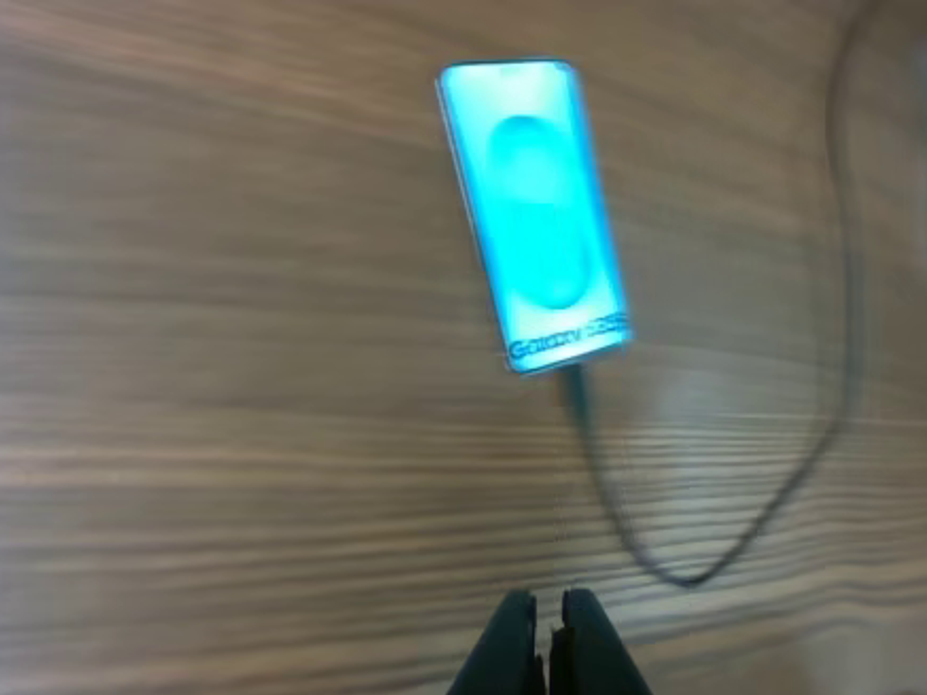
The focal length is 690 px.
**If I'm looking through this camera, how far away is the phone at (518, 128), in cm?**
32.4cm, roughly.

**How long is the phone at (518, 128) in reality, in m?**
0.145m end to end.

